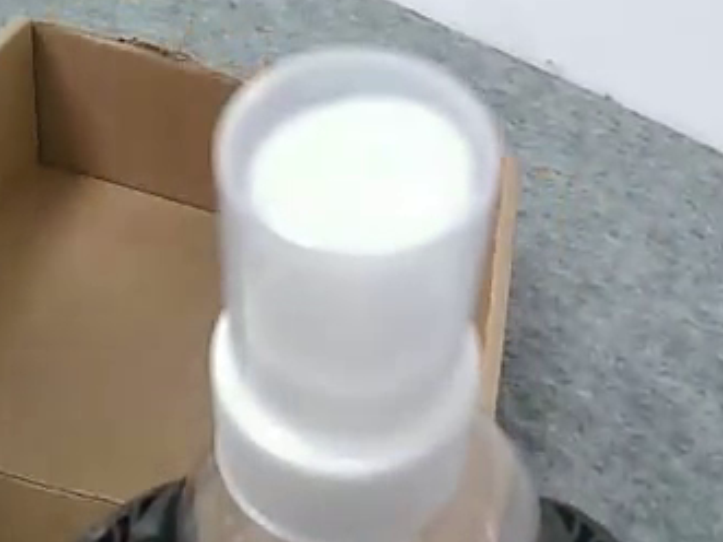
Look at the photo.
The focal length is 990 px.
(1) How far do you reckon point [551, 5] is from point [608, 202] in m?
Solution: 0.118
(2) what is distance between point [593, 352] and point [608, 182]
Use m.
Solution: 0.108
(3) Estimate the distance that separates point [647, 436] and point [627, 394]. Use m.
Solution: 0.016
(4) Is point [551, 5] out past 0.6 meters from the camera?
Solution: nope
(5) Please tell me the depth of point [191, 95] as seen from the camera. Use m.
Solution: 0.321
